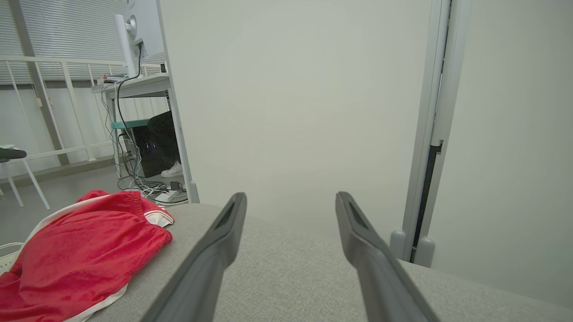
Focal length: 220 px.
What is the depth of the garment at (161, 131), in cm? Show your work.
True size ≈ 37.8 cm
Opposite edges: (158, 115), (166, 157)
Apparent size = sqrt((166 - 158)^2 + (157 - 115)^2) = 43 px
Depth = focal length * true size / apparent size = 220 * 37.8 / 43 = 193.4 cm
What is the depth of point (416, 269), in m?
0.32
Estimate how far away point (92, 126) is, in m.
2.48
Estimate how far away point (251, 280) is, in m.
0.29
